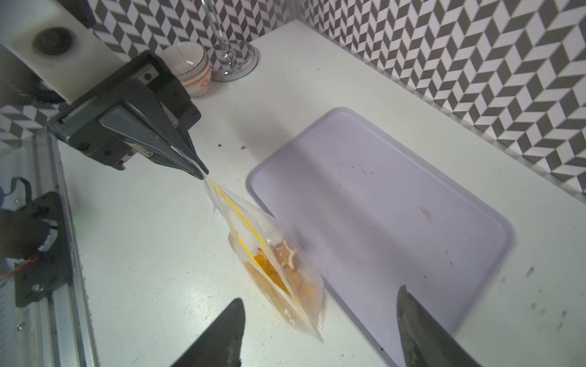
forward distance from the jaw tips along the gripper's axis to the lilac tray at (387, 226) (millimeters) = 216
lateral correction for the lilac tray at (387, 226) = right
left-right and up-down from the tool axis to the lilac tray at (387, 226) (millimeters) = 139 to the right / 114 down
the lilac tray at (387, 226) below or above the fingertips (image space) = above
